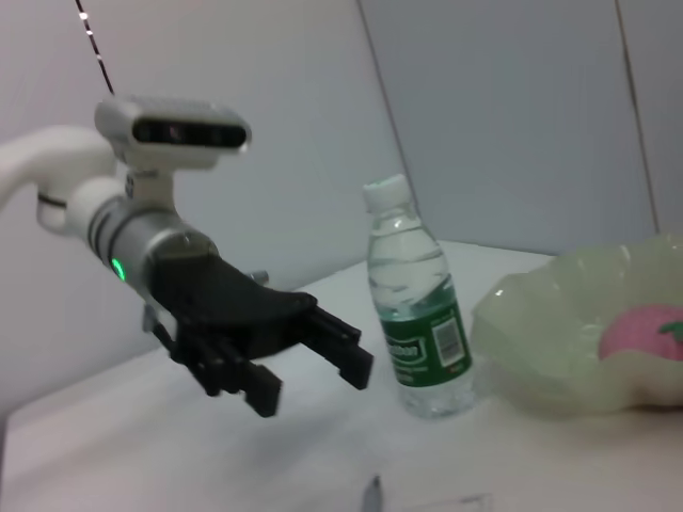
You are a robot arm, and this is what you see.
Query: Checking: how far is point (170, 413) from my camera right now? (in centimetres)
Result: 62.9
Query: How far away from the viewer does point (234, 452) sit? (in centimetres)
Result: 51.7
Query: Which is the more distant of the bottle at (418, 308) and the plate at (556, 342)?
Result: plate
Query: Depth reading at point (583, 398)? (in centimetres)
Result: 40.9
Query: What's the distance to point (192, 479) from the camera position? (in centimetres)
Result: 49.5
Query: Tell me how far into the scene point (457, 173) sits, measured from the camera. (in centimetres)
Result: 84.7
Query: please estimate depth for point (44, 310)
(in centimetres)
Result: 81.4
